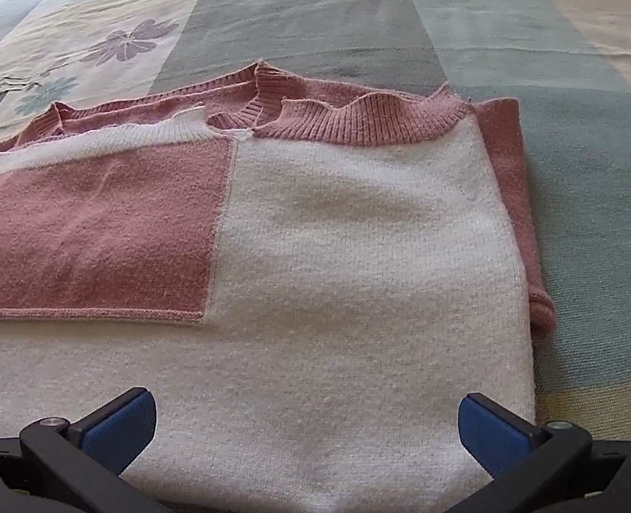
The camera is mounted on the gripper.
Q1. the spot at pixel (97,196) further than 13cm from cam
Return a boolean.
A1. true

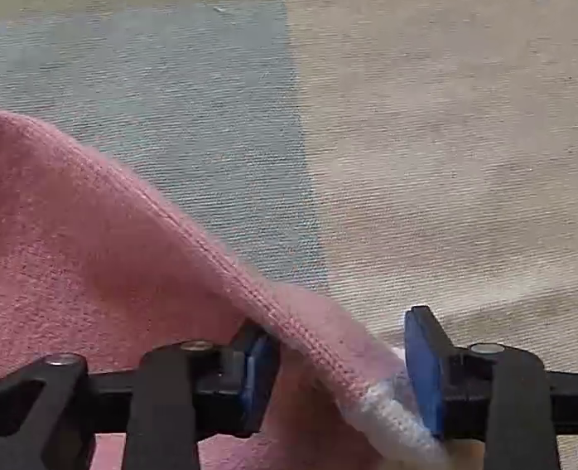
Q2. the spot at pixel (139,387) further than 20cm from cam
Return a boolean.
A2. false

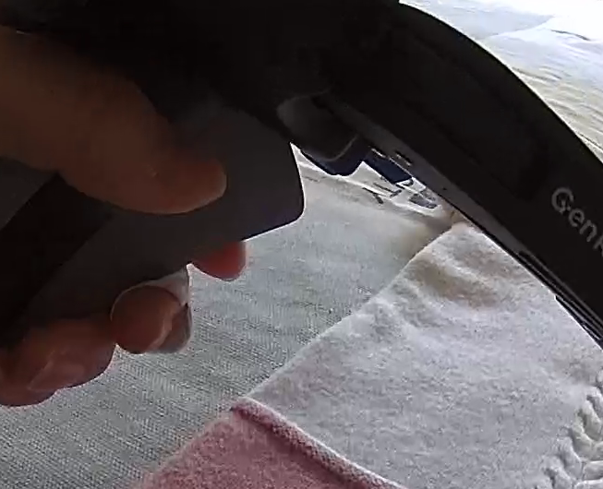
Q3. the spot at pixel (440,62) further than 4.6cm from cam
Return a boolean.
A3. true

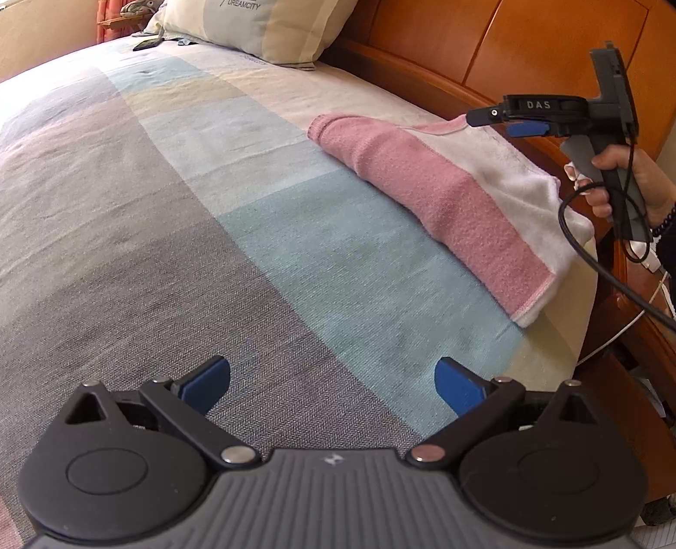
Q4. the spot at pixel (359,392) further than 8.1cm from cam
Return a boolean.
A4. true

